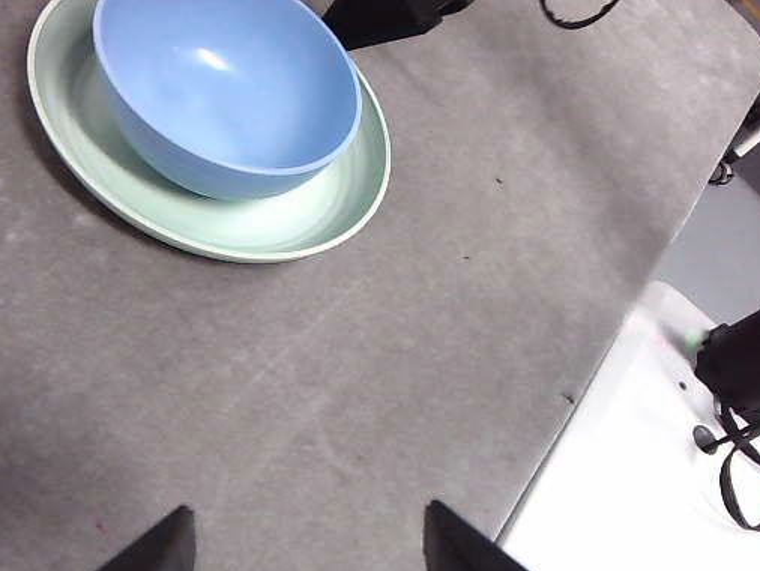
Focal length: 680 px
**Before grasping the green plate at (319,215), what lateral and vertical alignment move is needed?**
0.1 inches to the right, 0.5 inches up

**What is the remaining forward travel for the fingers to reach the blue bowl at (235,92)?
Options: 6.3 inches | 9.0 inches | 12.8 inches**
12.8 inches

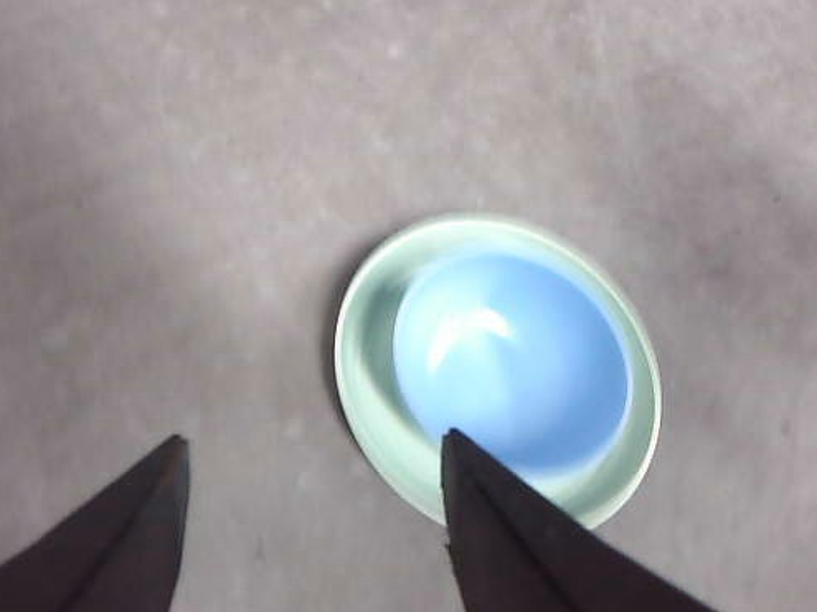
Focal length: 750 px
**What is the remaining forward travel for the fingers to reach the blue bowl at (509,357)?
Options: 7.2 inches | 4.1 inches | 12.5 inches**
12.5 inches

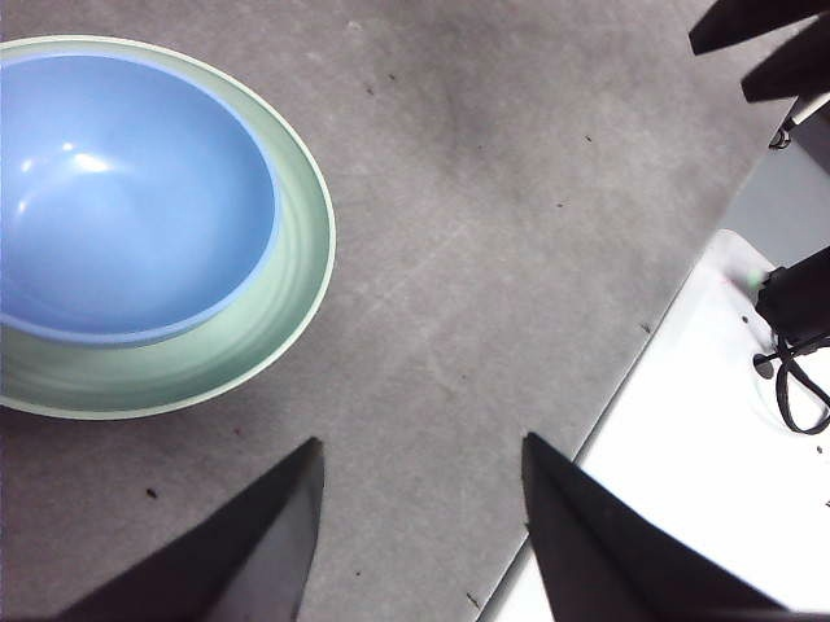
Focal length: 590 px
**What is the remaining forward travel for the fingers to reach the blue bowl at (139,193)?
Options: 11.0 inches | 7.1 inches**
7.1 inches

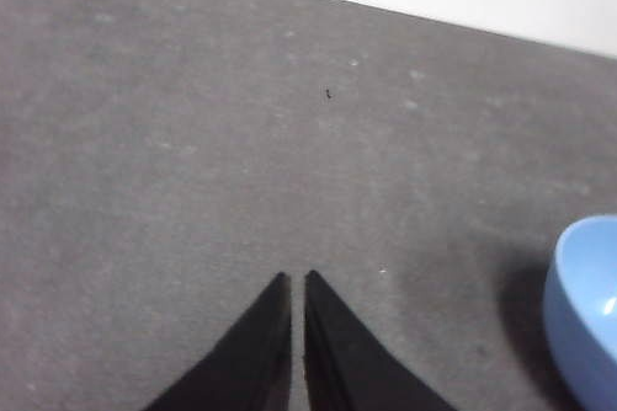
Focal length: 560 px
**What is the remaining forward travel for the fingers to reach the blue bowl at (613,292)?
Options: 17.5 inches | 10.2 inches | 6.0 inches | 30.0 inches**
6.0 inches

